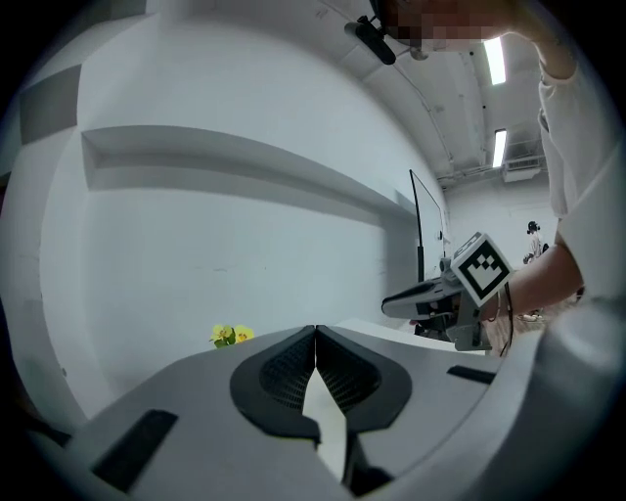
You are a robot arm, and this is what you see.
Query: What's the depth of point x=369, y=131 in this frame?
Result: 0.941 meters
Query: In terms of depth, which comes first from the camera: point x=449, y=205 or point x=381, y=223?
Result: Point x=381, y=223
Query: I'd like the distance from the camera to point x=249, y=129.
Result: 0.406 meters
